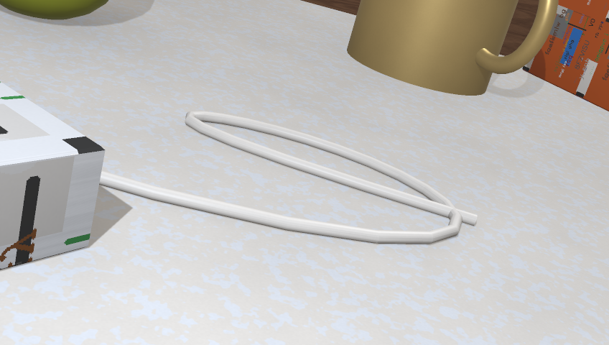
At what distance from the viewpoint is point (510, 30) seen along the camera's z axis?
3.445 meters

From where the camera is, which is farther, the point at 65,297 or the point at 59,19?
the point at 59,19

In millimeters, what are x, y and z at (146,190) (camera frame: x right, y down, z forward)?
(-46, 5, 228)

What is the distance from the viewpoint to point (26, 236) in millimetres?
179

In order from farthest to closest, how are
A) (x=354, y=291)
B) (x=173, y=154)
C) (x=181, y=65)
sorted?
(x=181, y=65), (x=173, y=154), (x=354, y=291)

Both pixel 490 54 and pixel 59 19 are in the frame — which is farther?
pixel 490 54

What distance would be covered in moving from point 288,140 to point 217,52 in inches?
4.49

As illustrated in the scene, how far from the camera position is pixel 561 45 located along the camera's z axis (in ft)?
1.842

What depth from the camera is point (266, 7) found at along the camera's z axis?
1.819 feet

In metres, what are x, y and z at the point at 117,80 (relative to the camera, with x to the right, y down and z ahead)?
(-0.077, -0.038, 0.323)

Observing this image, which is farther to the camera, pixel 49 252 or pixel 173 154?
pixel 173 154

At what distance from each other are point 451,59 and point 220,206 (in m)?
0.254

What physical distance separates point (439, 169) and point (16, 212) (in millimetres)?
194

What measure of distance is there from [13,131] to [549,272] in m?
0.172

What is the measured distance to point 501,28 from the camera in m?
0.457

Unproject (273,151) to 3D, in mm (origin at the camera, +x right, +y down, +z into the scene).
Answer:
(-11, -8, 282)

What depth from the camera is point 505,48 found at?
3478mm

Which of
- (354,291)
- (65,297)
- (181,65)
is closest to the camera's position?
(65,297)

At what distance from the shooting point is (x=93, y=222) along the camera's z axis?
209 millimetres

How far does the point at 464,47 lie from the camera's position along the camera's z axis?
0.447 m

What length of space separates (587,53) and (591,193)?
0.226m

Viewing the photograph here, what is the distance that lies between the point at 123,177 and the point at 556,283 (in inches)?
5.47

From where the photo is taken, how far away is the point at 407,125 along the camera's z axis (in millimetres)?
373
